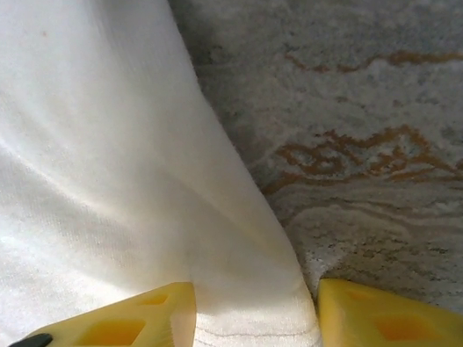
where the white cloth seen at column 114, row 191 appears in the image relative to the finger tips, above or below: Above.
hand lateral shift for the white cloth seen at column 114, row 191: Left 3.3 cm.
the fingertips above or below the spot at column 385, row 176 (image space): Below.
